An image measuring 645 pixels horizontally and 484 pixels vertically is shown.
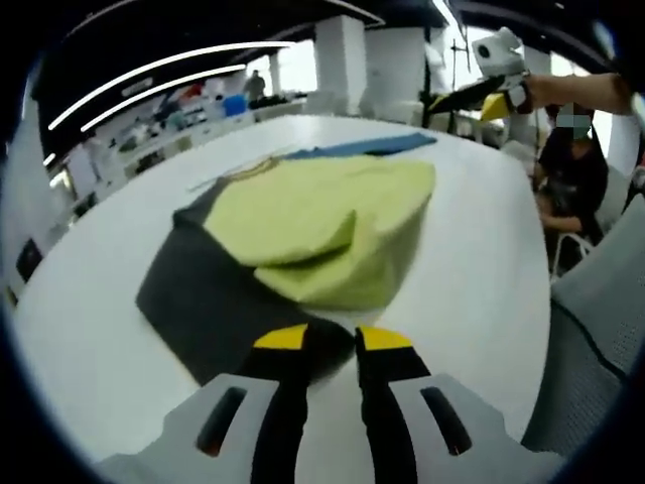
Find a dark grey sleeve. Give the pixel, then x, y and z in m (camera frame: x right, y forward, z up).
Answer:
(202,297), at (-0.107, 0.149, -0.051)

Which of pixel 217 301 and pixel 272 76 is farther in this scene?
pixel 272 76

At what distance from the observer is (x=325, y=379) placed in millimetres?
114

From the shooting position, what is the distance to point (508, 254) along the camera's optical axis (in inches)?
7.09

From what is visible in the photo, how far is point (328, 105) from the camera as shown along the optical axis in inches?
93.55

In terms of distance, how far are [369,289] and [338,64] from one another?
449.7 centimetres

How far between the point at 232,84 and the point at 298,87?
7.140 feet

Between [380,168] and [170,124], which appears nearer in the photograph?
[380,168]

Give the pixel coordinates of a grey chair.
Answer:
(595, 343)

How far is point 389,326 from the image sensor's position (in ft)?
0.465

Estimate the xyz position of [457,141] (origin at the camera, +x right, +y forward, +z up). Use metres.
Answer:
(0.397, 0.543, 0.298)

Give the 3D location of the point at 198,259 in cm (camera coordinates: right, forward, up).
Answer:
(-13.1, 18.1, -2.3)

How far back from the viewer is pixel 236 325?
0.442ft

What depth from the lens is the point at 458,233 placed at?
0.702 feet

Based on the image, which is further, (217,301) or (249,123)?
(249,123)

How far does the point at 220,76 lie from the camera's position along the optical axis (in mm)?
4197

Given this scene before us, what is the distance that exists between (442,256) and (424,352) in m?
0.101

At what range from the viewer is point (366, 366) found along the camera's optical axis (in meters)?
0.073

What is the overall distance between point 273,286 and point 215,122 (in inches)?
95.46
